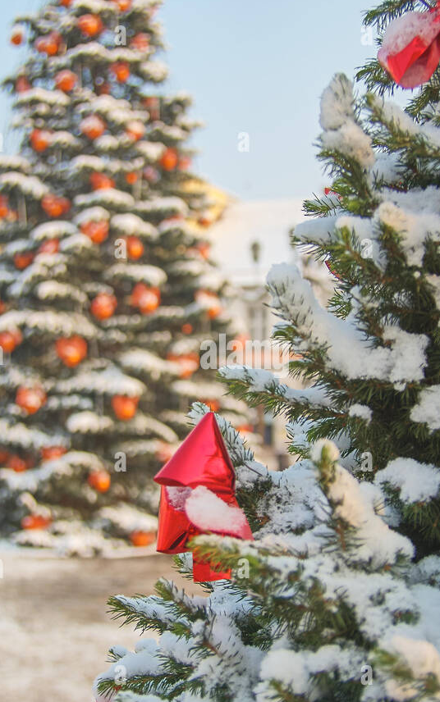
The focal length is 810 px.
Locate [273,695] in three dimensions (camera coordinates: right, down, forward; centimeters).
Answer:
(8, 48, 112)

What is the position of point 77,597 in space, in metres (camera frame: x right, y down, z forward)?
(-1.66, 2.88, 9.41)

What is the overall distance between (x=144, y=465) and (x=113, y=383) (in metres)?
1.64

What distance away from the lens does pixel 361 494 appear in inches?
47.3

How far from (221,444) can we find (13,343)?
1116 cm

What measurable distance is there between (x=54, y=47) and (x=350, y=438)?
13.5m

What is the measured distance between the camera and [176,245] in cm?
1347

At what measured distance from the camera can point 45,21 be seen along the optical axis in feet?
46.6

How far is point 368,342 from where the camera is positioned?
140cm

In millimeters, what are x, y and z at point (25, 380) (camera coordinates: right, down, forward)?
(-2899, 441, 12213)

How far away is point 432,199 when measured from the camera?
1388 millimetres

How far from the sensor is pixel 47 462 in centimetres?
1201

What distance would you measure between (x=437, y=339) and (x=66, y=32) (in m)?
13.7

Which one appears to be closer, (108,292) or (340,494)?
(340,494)

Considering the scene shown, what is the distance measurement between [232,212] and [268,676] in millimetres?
30865

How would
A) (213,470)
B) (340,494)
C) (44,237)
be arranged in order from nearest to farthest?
(340,494) < (213,470) < (44,237)

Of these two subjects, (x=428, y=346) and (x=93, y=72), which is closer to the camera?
(x=428, y=346)

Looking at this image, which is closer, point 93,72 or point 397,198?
point 397,198

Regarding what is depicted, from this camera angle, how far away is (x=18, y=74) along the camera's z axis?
13809mm

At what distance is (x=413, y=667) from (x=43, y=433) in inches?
463

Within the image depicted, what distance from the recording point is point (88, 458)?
12043mm

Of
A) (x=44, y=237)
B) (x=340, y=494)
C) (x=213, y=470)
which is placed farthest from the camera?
(x=44, y=237)

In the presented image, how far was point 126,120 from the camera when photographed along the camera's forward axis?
42.9 feet
